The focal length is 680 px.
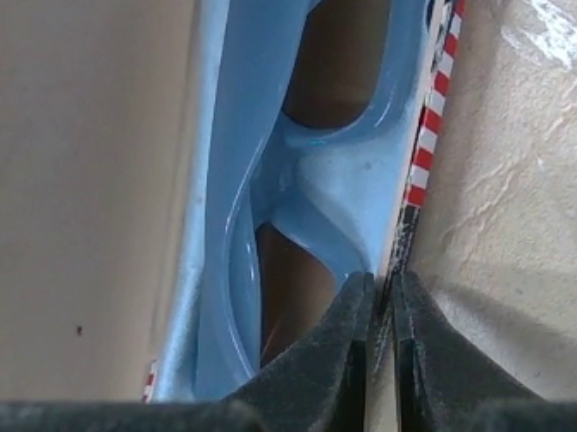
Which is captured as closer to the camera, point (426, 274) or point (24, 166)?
point (24, 166)

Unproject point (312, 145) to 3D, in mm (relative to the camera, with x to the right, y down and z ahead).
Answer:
(6, -17, 164)

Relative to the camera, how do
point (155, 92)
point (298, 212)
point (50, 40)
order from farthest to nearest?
1. point (298, 212)
2. point (155, 92)
3. point (50, 40)

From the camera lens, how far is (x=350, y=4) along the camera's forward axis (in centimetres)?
15.5

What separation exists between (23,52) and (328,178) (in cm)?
7.4

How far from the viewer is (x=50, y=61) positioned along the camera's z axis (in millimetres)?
118

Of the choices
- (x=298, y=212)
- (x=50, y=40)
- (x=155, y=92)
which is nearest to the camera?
(x=50, y=40)

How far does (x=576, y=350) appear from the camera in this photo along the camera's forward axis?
138 mm

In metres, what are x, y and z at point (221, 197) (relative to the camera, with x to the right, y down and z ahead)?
(-0.015, -0.004, 0.159)

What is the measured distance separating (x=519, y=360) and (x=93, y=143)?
0.327 ft

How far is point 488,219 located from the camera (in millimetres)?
145

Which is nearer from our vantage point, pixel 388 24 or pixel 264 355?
pixel 388 24

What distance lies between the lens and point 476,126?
143 millimetres

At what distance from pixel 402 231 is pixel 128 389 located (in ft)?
0.241

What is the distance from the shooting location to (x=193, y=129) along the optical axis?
0.156m

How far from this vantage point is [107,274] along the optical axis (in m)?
0.147

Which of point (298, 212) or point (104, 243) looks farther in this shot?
point (298, 212)

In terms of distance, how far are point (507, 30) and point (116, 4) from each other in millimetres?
76

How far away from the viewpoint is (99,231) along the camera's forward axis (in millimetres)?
141

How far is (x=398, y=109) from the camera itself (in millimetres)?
149

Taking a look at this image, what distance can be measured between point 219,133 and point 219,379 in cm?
6.1

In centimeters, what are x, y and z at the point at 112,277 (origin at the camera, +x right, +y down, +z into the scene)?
(-3.6, 1.3, 14.8)
